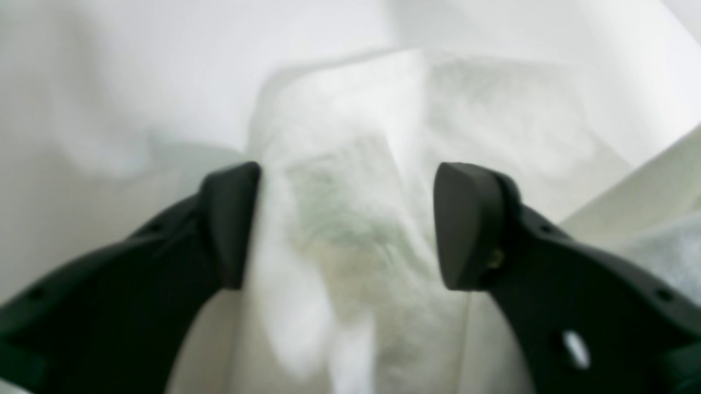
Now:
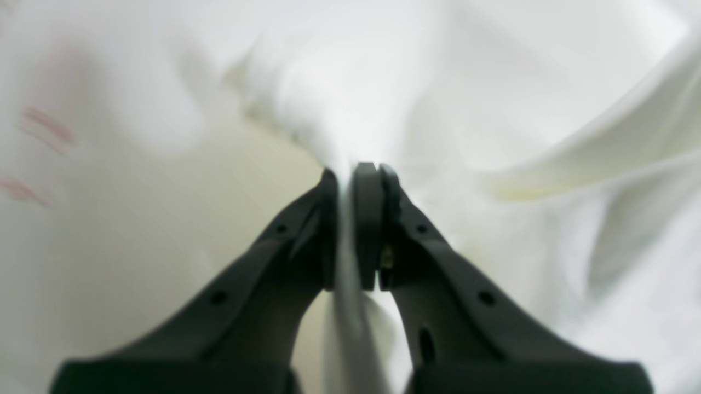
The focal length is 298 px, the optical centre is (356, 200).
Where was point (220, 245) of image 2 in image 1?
[81, 218]
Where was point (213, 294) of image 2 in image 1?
on the gripper
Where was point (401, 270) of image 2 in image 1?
on the gripper
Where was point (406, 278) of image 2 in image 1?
on the gripper
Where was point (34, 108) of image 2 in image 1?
out of view
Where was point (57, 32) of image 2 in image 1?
out of view
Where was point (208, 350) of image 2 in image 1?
on the gripper
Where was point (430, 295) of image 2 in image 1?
on the gripper
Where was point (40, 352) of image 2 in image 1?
out of view
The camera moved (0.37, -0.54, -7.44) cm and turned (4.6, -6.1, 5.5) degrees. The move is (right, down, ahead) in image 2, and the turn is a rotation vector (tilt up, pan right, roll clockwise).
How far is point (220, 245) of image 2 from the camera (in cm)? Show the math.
In image 1: (81, 218)
Lens distortion: small
Without the rotation = (81, 218) rotated by (-4.6, 6.1, -5.5) degrees = (136, 263)
Parallax in x = 136 - 220 = -84 px
Pixels from centre = 136 - 356 = -220 px
Depth = (focal length * move right - pixels from centre * move ahead) / parallax = (298 * 0.37 - (-220) * (-7.44)) / (-84) = (110.26 - 1636.8) / (-84) = -1526.54 / (-84) = 18.2 cm
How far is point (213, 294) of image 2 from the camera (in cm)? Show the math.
In image 1: it moves with the camera, so can't triangulate
Estimated depth: about 6.2 cm
